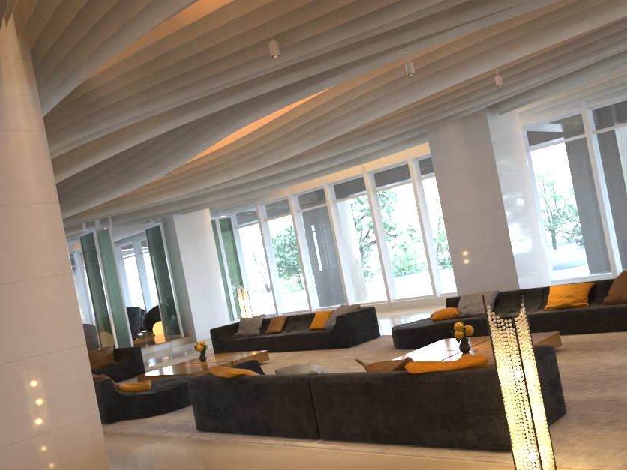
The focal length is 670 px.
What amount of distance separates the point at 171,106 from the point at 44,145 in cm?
181

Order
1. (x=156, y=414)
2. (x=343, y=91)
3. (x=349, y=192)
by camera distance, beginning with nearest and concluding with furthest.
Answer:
1. (x=156, y=414)
2. (x=343, y=91)
3. (x=349, y=192)

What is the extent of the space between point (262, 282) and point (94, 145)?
11273mm

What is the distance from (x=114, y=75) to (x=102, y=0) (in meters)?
2.06

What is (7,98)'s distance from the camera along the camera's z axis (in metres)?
5.61

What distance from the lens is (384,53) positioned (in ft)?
23.4

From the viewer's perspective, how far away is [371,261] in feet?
55.9

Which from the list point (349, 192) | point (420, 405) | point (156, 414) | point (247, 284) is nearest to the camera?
point (420, 405)

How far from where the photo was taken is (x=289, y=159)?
13390 mm

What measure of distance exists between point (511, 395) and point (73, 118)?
5.84 m

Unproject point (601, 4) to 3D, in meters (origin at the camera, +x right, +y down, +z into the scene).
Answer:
(3.05, -2.44, 7.12)

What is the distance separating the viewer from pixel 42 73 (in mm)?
6104

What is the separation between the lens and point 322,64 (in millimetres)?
6977

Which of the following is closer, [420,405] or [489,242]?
[420,405]

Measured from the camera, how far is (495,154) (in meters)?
11.6

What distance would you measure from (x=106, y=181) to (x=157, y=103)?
5.78 meters

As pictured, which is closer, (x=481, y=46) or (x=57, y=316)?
(x=57, y=316)

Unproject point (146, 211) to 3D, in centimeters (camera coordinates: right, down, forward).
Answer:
(-429, -61, 1715)

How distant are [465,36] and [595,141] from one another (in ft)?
20.2

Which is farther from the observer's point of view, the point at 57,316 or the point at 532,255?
the point at 532,255

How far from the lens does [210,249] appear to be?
1886cm

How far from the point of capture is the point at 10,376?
17.2ft

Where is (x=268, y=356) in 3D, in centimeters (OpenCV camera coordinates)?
(-76, 208, 1129)
